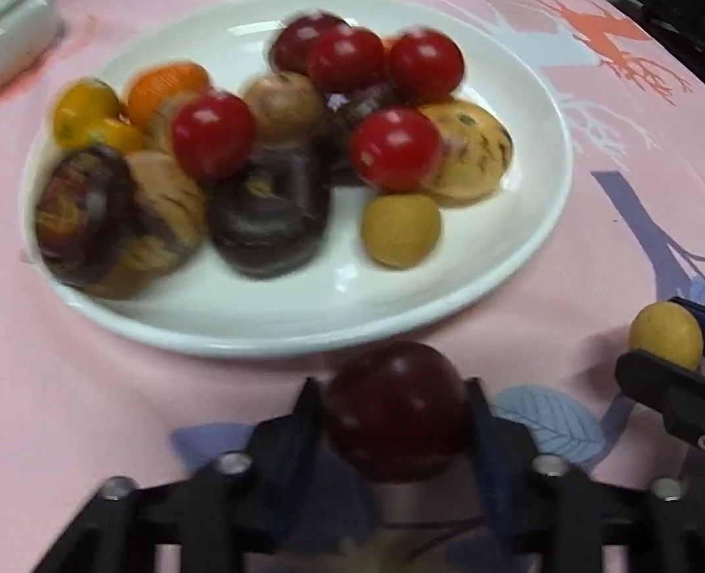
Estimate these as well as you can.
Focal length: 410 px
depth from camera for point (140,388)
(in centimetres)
about 12.6 centimetres
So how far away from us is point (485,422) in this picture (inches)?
about 3.7 inches
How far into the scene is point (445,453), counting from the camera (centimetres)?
about 9.8 centimetres
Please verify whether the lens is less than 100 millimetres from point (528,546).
yes
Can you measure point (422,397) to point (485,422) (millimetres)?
about 17 millimetres
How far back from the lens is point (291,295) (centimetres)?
about 13.8 centimetres
